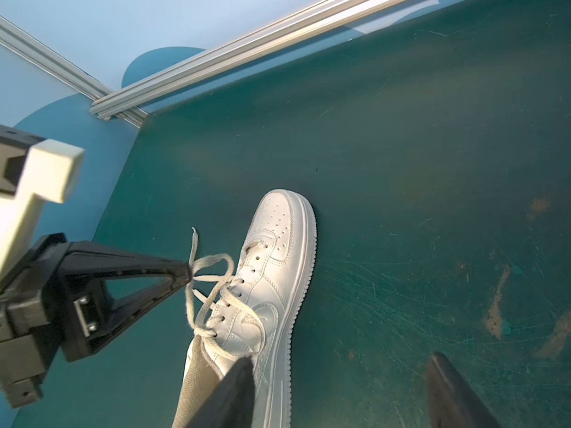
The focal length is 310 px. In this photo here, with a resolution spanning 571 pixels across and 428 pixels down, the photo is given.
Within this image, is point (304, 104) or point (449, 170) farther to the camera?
point (304, 104)

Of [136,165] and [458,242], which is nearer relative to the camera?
[458,242]

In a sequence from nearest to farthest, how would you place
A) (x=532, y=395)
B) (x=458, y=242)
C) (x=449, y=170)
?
1. (x=532, y=395)
2. (x=458, y=242)
3. (x=449, y=170)

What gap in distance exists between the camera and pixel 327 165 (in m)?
0.41

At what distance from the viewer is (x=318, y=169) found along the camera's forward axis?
1.386ft

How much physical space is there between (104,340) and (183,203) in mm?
361

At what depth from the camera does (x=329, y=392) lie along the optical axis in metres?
0.31

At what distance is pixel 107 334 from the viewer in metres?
0.25

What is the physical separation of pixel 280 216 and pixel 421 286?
166 millimetres

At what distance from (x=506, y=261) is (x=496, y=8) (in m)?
0.30

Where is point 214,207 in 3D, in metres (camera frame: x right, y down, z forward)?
(-0.113, -0.012, 0.535)

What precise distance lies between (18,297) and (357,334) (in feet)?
0.85

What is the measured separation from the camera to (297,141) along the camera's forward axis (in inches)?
18.47

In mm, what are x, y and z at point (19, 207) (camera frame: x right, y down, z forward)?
(-154, -5, 209)

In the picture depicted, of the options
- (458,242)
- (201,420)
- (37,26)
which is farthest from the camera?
(37,26)

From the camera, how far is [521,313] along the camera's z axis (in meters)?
0.23

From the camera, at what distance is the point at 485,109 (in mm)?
302

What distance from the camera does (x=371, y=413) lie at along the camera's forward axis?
0.922 feet

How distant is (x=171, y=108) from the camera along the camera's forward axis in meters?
0.78

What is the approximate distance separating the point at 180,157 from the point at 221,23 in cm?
25.6

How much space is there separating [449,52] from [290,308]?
35.0 cm

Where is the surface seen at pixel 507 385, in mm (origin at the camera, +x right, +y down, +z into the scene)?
(172, 124, 223)
